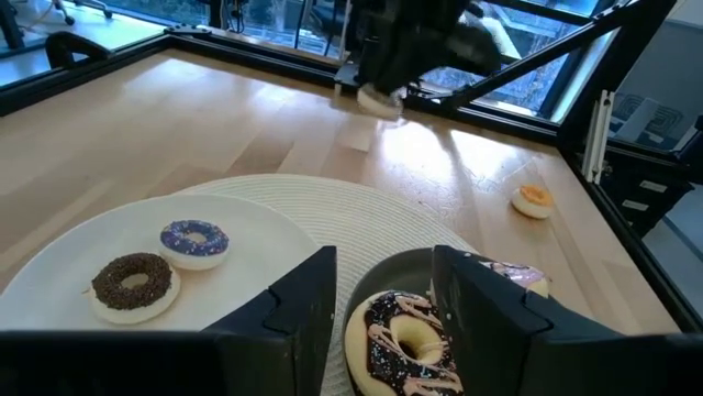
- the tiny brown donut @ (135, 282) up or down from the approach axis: down
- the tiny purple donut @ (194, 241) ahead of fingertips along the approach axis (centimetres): 13
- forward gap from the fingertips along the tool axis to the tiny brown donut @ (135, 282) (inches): 4
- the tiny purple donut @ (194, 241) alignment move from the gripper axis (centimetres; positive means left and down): [+13, +6]
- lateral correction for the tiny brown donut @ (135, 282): left
